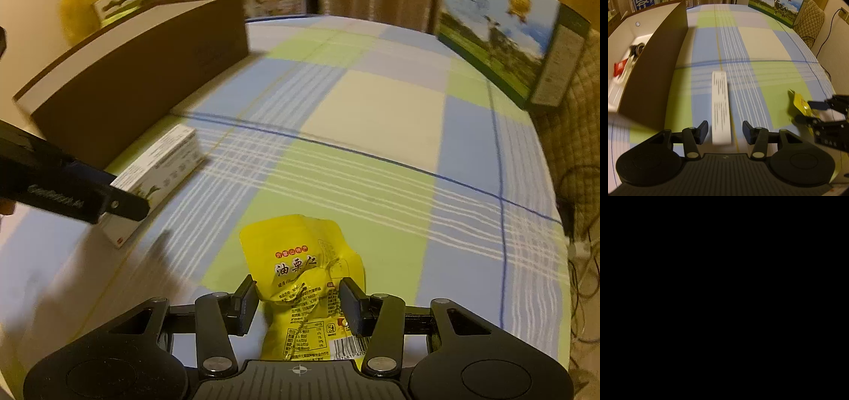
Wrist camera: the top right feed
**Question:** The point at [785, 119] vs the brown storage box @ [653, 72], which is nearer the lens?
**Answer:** the brown storage box @ [653, 72]

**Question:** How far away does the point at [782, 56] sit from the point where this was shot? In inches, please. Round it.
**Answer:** roughly 12 inches

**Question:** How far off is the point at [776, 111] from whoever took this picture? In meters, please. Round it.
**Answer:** roughly 0.21 meters

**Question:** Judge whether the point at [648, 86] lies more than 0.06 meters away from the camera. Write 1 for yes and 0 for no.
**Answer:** 1

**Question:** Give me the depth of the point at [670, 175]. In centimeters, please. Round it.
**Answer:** roughly 4 centimeters

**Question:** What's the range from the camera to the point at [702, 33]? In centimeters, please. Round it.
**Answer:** roughly 31 centimeters

